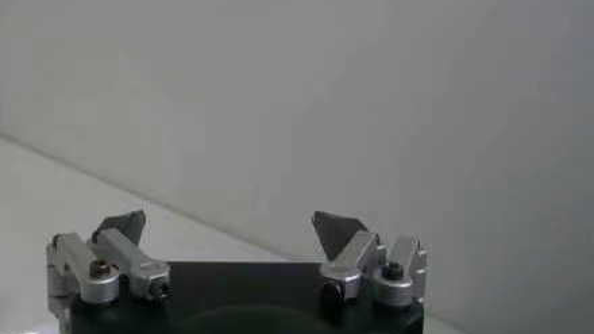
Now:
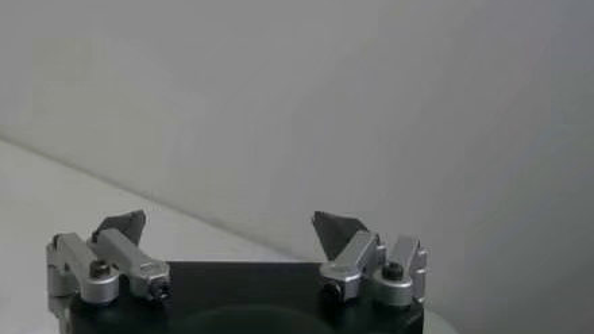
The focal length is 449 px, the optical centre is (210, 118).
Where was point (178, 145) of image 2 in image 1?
[190, 151]
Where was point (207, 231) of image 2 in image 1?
[217, 238]
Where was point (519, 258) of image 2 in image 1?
[535, 270]
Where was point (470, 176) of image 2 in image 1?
[484, 184]
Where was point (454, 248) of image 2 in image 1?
[468, 258]
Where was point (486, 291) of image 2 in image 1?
[502, 303]
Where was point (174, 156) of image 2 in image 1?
[185, 161]
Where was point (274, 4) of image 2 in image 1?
[286, 11]
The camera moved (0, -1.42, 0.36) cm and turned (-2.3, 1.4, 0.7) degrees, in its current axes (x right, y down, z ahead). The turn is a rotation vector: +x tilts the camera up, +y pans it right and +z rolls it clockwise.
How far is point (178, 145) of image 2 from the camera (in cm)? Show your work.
Match in image 1: (190, 151)
Lens distortion: small
Without the rotation = (190, 151) rotated by (2.3, -1.4, -0.7) degrees = (179, 133)
Disparity in y = 133 - 145 = -12 px
Pixels from centre = 133 - 118 = 15 px
Depth = (focal length · move down - pixels from centre · move ahead) / disparity = (449 · (-1.42) - 15 · 0.36) / (-12) = (-637.58 - 5.4) / (-12) = -642.98 / (-12) = 53.6 cm
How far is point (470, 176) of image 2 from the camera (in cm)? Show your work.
Match in image 1: (484, 184)
Lens distortion: small
Without the rotation = (484, 184) rotated by (2.3, -1.4, -0.7) degrees = (469, 162)
Disparity in y = 162 - 176 = -14 px
Pixels from centre = 162 - 118 = 44 px
Depth = (focal length · move down - pixels from centre · move ahead) / disparity = (449 · (-1.42) - 44 · 0.36) / (-14) = (-637.58 - 15.84) / (-14) = -653.42 / (-14) = 46.7 cm
